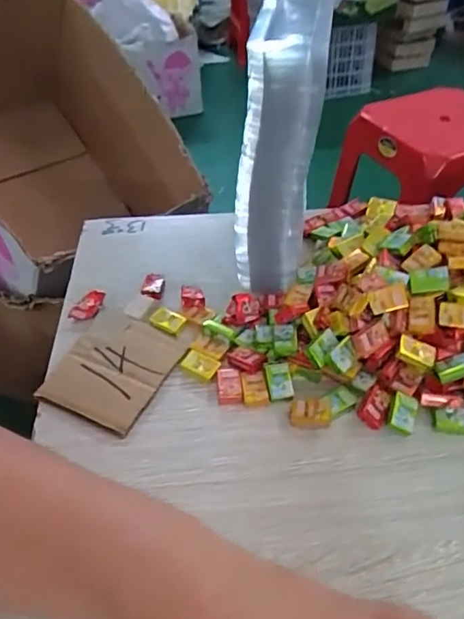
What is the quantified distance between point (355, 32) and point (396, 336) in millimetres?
1738

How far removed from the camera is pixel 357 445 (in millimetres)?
349

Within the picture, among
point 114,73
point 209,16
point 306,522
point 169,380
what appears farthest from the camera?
point 209,16

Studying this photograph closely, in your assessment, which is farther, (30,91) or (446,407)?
(30,91)

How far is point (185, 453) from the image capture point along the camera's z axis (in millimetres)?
349

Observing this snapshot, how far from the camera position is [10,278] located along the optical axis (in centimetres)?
98.2

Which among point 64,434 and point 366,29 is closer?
point 64,434

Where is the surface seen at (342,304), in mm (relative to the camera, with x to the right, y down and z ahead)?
(79, -4, 380)

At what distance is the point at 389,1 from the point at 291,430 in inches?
72.73

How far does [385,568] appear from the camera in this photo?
0.294 metres

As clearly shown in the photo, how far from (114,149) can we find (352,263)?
1166mm

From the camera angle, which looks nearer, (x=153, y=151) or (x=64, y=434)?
(x=64, y=434)

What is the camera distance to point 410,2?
1812mm

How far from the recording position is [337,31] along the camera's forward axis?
1728mm

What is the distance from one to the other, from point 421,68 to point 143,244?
1983 millimetres

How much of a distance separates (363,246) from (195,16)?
192.1 cm

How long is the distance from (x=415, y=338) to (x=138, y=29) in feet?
5.854

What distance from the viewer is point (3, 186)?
1.202 meters

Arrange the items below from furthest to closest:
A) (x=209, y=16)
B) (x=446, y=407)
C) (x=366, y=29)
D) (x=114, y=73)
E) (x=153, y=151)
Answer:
(x=209, y=16) > (x=366, y=29) > (x=153, y=151) > (x=114, y=73) > (x=446, y=407)

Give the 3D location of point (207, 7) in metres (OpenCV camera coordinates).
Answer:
(-0.091, -1.137, 2.019)

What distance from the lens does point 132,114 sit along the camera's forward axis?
4.181 feet

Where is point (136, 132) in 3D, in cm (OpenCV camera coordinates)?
(-24.3, -44.8, 135.7)

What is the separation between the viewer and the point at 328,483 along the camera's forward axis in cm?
33.2
